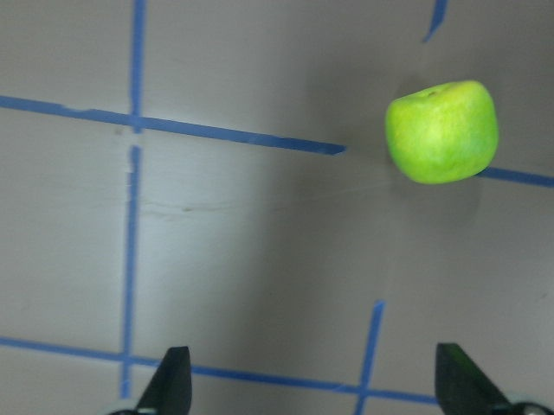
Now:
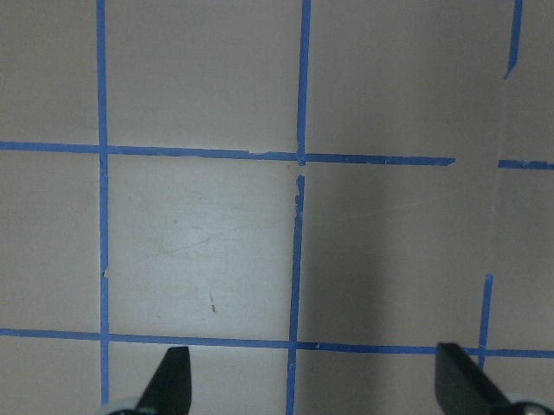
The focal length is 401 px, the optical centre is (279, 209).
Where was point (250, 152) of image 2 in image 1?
[67, 107]
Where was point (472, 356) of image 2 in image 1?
[345, 395]
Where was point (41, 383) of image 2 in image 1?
out of view
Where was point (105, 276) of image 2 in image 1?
out of view
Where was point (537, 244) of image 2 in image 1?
[442, 268]
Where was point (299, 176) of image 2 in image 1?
[133, 147]
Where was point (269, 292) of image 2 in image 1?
[92, 295]
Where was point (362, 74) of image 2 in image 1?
[225, 13]
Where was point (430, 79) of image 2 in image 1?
[320, 31]
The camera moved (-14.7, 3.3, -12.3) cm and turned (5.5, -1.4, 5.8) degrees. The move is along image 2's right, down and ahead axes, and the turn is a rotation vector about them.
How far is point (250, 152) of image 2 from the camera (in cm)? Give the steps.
Same point in image 1: (67, 107)
Lens distortion: small
With the camera's turn undone = (67, 107) rotated by (-5.5, 1.4, -5.8) degrees = (76, 169)
Parallax in x = 76 - 250 = -174 px
Pixels from centre = 76 - 279 = -203 px
Depth = (focal length * move right - pixels from centre * move ahead) / parallax = (401 * (-14.7) - (-203) * (-12.3)) / (-174) = (-5894.7 - 2496.9) / (-174) = -8391.6 / (-174) = 48.2 cm
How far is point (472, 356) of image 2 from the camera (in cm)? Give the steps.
Same point in image 1: (345, 395)
Lens distortion: small
With the camera's turn undone = (345, 395) rotated by (-5.5, 1.4, -5.8) degrees = (380, 436)
Parallax in x = 380 - 472 = -92 px
Pixels from centre = 380 - 279 = 101 px
Depth = (focal length * move right - pixels from centre * move ahead) / parallax = (401 * (-14.7) - 101 * (-12.3)) / (-92) = (-5894.7 - (-1242.3)) / (-92) = -4652.4 / (-92) = 50.6 cm
